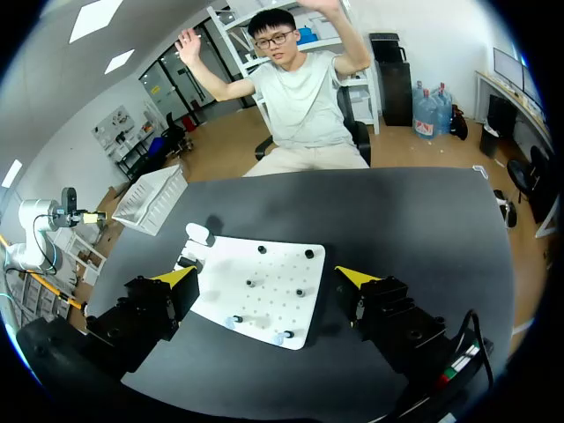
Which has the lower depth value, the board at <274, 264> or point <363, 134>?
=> I'd say the board at <274, 264>.
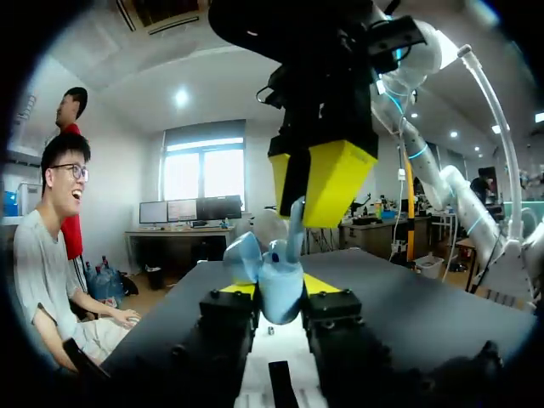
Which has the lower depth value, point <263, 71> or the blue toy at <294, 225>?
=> I'd say the blue toy at <294, 225>.
